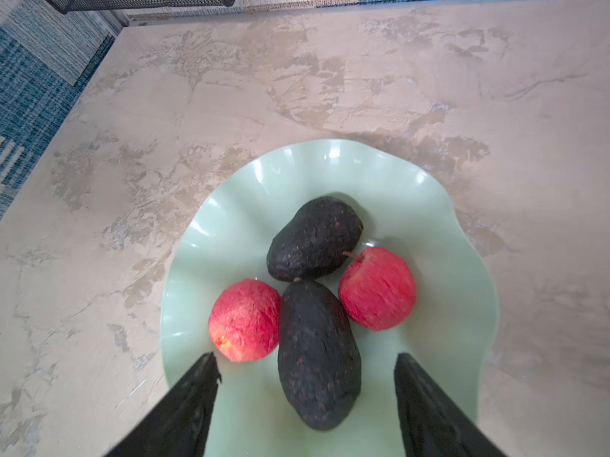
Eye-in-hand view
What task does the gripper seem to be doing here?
Picking up or placing produce
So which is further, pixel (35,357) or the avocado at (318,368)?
Pixel (35,357)
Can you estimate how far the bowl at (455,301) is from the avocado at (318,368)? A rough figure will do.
0.10 meters
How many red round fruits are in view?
There are two red round fruits.
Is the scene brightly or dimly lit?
Brightly
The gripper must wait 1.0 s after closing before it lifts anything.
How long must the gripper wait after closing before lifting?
1.0 s
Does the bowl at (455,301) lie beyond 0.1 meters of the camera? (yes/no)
Yes
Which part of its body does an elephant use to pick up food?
An elephant uses its trunk to pick up food.
